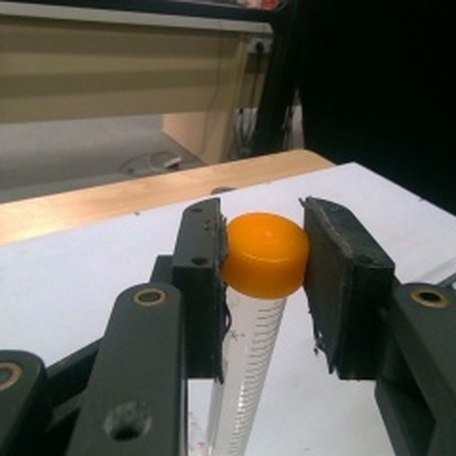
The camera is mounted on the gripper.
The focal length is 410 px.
Question: What gripper opening do I need for the orange cap located at column 268, row 244? Tell me briefly.
Answer: Close to 1.8 centimeters.

